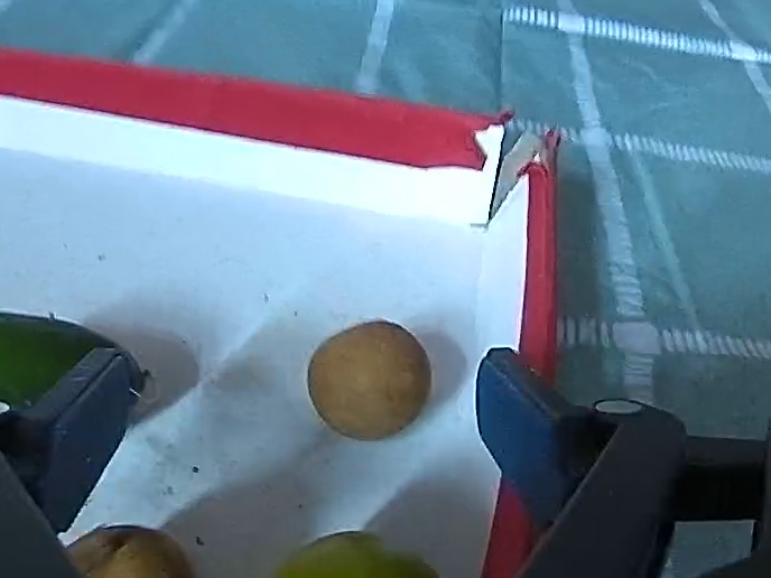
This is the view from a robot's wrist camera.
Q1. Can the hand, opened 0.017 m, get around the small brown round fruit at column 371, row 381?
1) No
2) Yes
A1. 1

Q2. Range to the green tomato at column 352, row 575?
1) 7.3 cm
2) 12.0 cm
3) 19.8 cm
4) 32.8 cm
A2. 2

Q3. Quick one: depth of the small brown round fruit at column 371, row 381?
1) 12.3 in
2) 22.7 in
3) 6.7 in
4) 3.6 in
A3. 3

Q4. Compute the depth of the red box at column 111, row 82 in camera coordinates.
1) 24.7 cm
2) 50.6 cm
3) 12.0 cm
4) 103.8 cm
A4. 1

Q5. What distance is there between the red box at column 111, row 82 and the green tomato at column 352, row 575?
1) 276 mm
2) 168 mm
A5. 2

